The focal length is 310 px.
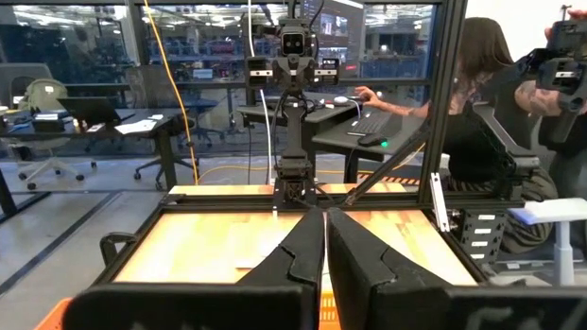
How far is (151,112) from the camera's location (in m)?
2.41

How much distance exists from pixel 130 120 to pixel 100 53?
190.1 centimetres

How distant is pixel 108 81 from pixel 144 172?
4.043 ft

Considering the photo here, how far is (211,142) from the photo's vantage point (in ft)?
12.33

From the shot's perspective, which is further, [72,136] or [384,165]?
[72,136]

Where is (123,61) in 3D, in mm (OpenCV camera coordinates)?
(-1945, -1178, 3507)

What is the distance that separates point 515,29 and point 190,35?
11.192ft

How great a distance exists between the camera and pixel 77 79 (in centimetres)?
355.1

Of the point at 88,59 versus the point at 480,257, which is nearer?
the point at 480,257

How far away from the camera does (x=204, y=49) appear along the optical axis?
11.385 feet

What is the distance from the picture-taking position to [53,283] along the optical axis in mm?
1769

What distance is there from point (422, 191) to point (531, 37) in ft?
11.05

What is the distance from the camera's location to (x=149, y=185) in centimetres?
295.3

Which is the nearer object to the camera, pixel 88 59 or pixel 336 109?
pixel 336 109

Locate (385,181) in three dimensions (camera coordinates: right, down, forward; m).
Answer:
(0.284, 0.050, 0.943)

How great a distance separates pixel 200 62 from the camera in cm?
351.1

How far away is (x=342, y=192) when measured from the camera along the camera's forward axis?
0.90 meters

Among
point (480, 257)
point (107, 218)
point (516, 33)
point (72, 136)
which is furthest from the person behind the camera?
point (516, 33)

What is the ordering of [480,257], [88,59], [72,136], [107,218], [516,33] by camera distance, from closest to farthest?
[480,257] < [72,136] < [107,218] < [516,33] < [88,59]

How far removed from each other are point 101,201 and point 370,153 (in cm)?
252.2

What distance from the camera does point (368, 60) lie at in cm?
362.0

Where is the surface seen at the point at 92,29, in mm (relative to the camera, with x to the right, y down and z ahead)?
(-2237, -1502, 3408)

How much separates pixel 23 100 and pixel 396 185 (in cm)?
323.8
